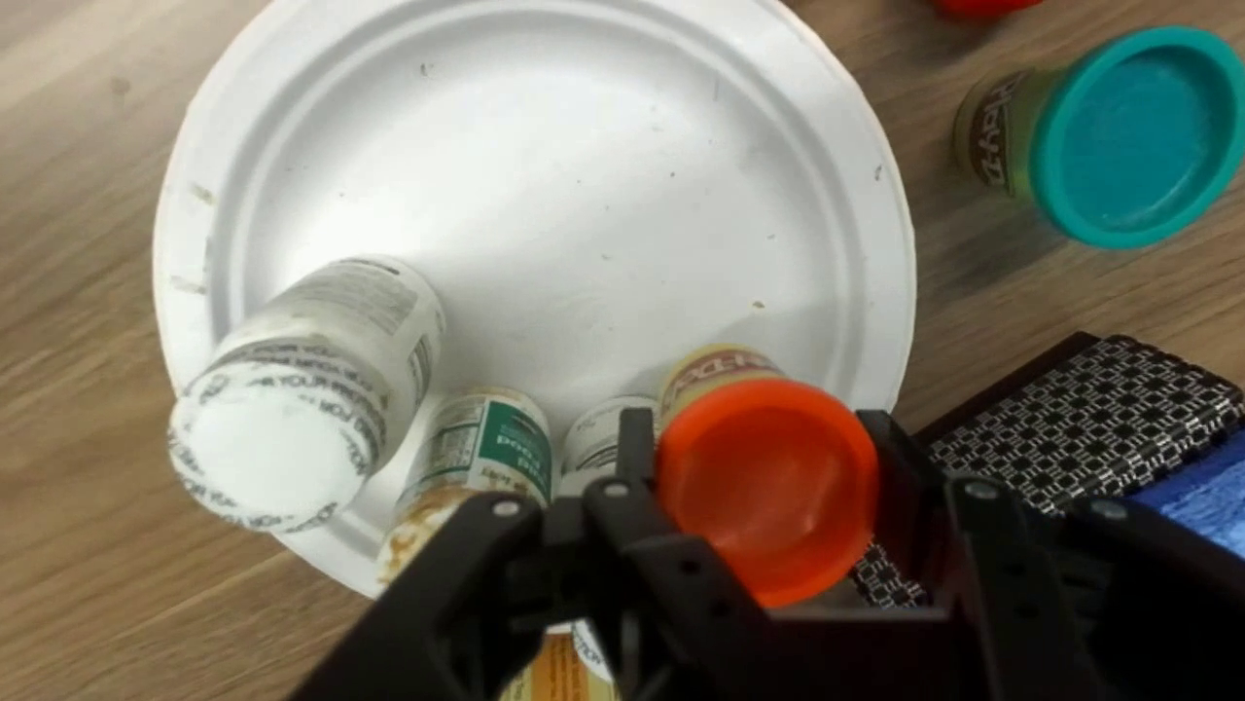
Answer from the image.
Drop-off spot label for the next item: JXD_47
> So how far is the orange-lidded tub at (x=767, y=496) from the plate at (x=544, y=174)?
4.6 inches
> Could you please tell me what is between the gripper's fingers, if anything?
A Play-Doh tub with an orange lid
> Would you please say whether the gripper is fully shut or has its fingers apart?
Open, fingers apart around an object
> I need the width of the white bottle at (x=311, y=388).
1.7 inches
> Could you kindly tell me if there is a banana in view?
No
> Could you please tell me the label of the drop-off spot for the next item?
JXD_47
